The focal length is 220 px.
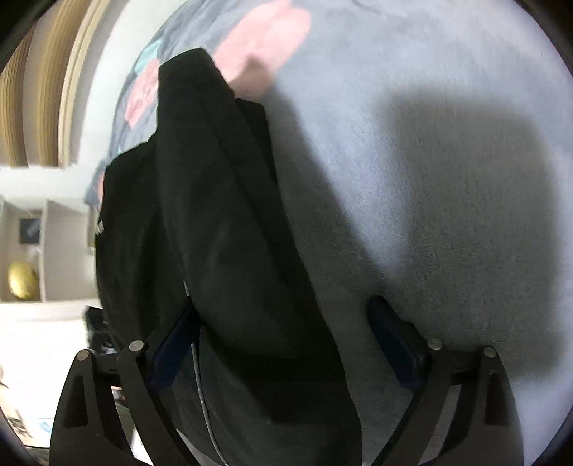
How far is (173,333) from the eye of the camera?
0.08 metres

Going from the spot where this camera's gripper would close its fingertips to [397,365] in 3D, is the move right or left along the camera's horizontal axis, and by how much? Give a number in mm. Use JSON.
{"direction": "right", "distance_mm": 46}

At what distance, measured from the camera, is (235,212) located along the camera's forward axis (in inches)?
3.47

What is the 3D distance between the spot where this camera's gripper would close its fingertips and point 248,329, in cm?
4.9

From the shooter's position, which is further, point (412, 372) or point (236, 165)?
point (236, 165)

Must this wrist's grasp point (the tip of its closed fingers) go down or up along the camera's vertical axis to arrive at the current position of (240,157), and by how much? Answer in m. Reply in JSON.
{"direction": "up", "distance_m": 0.075}

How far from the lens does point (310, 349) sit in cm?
8.4

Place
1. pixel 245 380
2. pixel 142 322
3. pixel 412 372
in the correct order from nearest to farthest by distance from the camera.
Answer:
pixel 412 372, pixel 245 380, pixel 142 322

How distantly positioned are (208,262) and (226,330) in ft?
0.10

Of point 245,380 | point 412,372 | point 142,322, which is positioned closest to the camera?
point 412,372

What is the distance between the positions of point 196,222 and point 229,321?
4.5 cm

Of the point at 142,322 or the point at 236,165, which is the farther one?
the point at 142,322

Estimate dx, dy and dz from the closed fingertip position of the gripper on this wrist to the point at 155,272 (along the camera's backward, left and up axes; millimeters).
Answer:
(-12, 96, 13)

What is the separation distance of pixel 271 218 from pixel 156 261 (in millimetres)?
104

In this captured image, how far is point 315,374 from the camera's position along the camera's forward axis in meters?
0.08

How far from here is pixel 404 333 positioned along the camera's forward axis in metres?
0.07

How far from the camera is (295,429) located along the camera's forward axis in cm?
7.3

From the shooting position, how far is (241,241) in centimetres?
8.6

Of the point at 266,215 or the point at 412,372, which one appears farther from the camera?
the point at 266,215

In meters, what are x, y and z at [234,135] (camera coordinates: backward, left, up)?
(-0.096, 0.024, 0.051)

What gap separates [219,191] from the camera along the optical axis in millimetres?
90

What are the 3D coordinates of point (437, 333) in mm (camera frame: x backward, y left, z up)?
(-80, -75, -44)

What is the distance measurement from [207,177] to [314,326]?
8.0 centimetres

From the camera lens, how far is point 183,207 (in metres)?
0.09

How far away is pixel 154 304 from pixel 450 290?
18.5cm

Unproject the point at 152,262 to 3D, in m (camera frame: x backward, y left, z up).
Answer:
(-0.141, 0.097, -0.016)
